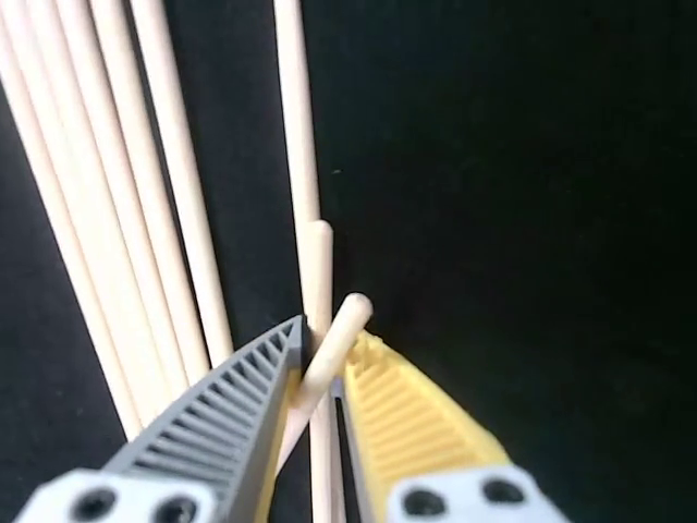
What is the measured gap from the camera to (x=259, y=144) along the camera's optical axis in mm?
121

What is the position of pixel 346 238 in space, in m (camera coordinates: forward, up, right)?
(0.123, 0.004, 0.003)

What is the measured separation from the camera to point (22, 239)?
150 mm

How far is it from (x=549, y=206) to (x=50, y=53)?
0.12 m

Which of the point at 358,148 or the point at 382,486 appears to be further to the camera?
the point at 358,148

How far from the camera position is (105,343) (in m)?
0.16

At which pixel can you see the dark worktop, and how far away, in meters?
(523,163), 0.108 meters

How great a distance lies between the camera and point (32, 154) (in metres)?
0.14

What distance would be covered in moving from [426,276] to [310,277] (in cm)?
3.0

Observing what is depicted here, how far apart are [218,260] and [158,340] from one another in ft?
0.12

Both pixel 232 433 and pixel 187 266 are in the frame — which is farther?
pixel 187 266

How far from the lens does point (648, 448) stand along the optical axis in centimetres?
14.0

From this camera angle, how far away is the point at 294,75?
109 millimetres

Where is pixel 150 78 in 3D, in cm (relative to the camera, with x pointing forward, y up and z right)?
(11.8, 4.2, -4.4)

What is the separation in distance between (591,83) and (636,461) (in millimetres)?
109

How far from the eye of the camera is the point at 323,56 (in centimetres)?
10.4

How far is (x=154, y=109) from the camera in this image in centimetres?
12.3
